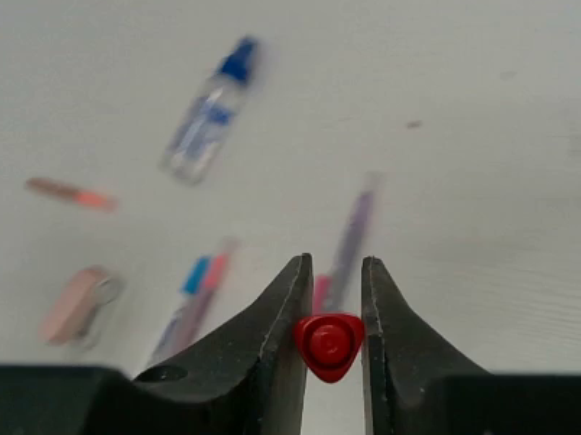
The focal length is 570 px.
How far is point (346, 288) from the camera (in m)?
0.39
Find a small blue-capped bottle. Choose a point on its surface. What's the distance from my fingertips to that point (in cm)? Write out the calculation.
Where the fingertips would meet: pixel (337, 272), depth ≈ 14.9 cm
Small blue-capped bottle: pixel (195, 143), depth ≈ 45.3 cm
Forward = object depth − fingertip depth = 45.3 − 14.9 = 30.4 cm
Right of the fingertips ≈ -12.7 cm
Down from the fingertips ≈ -6.9 cm
Total distance = √(forward² + right² + down²) = √(30.4² + (-12.7)² + (-6.9)²) = 33.7 cm
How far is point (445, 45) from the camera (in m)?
0.42
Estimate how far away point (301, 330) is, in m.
0.11
